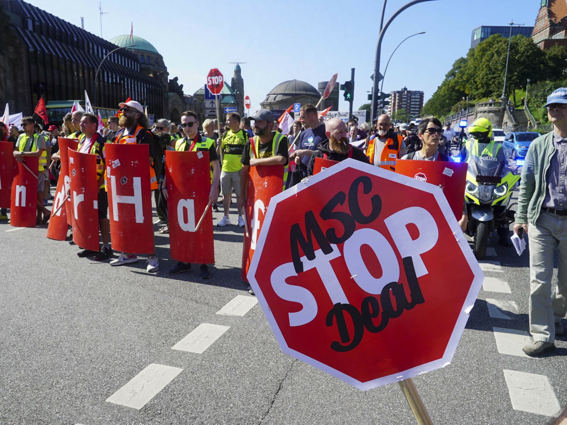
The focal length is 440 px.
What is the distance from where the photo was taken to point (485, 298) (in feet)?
15.7

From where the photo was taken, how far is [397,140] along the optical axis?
718 cm

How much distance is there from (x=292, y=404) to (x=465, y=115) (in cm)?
7822

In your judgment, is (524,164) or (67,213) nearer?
(524,164)

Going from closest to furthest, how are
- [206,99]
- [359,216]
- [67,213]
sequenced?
1. [359,216]
2. [67,213]
3. [206,99]

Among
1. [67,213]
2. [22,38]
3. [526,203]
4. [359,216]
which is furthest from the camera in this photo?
[22,38]

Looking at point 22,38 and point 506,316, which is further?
point 22,38

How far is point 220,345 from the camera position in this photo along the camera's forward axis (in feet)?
11.7

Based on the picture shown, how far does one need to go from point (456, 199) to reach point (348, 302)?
3234 millimetres

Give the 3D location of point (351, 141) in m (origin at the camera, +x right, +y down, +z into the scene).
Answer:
(2.14, -2.26, 13.79)

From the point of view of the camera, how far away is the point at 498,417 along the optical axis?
2623mm

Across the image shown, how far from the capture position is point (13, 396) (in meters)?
2.80

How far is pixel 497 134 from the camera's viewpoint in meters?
31.9

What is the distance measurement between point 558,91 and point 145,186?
4.38 meters

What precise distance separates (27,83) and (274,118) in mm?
41854

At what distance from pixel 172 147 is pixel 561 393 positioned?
29.6 feet

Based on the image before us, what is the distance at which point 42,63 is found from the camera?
41.9 meters

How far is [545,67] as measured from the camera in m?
66.0

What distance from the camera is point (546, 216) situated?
3.54 meters

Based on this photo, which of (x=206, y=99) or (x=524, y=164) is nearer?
(x=524, y=164)

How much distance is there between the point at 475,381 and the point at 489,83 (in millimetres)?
77457

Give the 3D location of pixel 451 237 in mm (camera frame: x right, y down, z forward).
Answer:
(598, 90, 1559)

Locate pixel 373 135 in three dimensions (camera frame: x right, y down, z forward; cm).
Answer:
(186, -159, 908)
